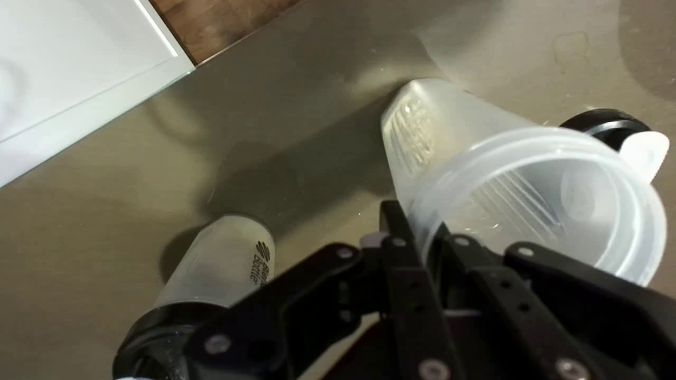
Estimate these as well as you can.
| the black lid near (169, 329) ↔ the spot at pixel (49, 207) distance (mm) | 201 |
| the black lid near (169, 329) camera depth (mm) | 214 |
| the spot at pixel (209, 95) or the spot at pixel (228, 350) in front | spot at pixel (228, 350) |
